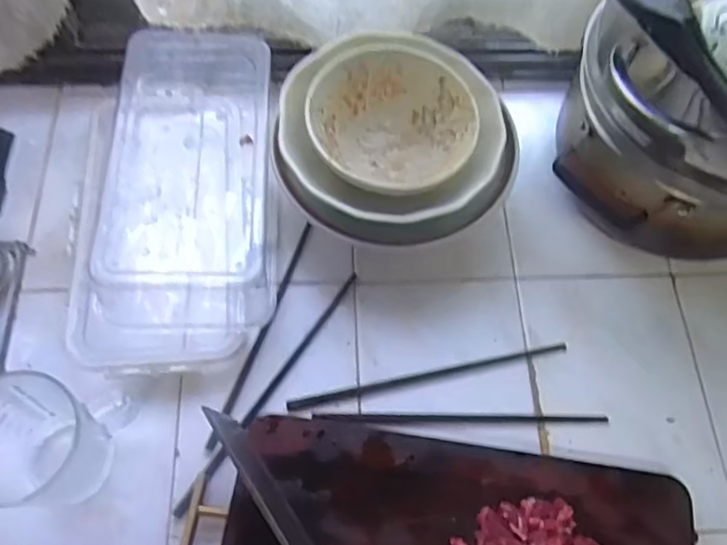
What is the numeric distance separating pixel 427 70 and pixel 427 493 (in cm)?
36.2

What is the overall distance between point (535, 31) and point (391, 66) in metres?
0.151

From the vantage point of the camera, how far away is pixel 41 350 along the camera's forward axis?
0.566 metres

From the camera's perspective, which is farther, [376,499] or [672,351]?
[672,351]

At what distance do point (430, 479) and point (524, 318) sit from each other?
0.172m

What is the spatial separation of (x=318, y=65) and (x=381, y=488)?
0.354m

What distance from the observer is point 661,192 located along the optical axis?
1.653 ft

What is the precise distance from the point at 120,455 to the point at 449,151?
372 mm

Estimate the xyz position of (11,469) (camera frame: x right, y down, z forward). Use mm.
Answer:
(-283, 158, 522)

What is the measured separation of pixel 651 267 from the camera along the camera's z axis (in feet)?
1.935

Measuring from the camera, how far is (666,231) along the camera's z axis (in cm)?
58.3

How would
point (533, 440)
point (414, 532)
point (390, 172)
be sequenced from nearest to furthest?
point (414, 532), point (533, 440), point (390, 172)

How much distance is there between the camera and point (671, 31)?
1.342 ft

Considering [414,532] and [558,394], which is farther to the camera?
[558,394]

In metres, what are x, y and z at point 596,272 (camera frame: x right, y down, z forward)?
(0.221, 0.000, 0.600)

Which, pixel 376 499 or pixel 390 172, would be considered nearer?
pixel 376 499

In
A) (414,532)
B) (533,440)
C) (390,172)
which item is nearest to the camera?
(414,532)

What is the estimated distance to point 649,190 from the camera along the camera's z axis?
50.9 centimetres

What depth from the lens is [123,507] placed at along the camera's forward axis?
50.0 centimetres

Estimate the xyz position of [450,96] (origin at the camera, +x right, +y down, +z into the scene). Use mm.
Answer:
(78, -158, 571)

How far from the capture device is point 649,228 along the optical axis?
589mm

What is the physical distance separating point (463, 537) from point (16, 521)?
0.339 metres

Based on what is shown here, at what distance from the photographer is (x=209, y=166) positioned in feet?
2.074
